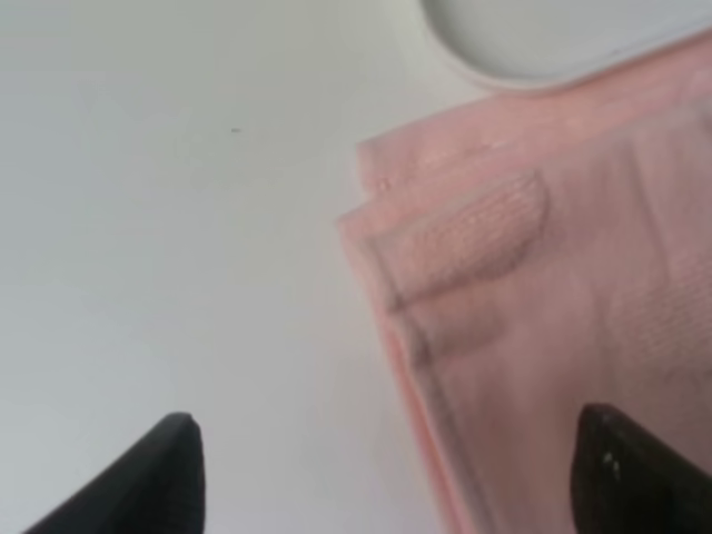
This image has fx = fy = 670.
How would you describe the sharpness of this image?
Soft and somewhat blurry.
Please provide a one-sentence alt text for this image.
A gripper's dark fingertips hover over a pink folded cloth on a pale surface, with a white object partly in view at the top.
How far does the point @ (556, 38) lie from the point of view of this shot?
around 0.180m
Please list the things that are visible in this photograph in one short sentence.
A pink cloth, part of a white object with a rounded corner, a pale surface and two dark gripper tips are visible.
If you measured straight from the point @ (556, 38) to the spot at pixel (366, 476) with a ruler, what would you get?
around 0.123m
